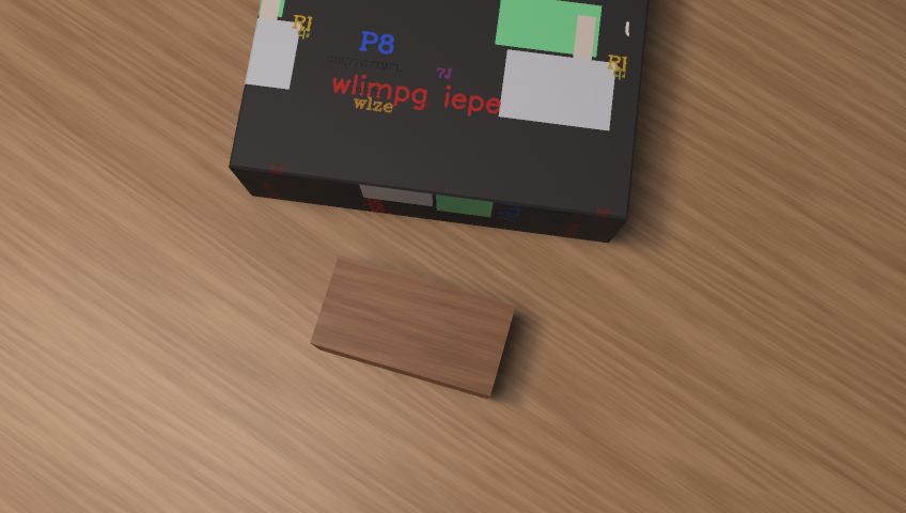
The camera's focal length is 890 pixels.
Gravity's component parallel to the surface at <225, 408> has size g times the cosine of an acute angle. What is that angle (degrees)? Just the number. 90
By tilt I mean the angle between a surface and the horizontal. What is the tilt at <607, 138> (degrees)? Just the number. 0
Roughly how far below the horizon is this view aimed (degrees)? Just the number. 78
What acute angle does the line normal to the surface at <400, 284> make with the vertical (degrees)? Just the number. 0
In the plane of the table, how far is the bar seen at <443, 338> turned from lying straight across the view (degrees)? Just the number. 16
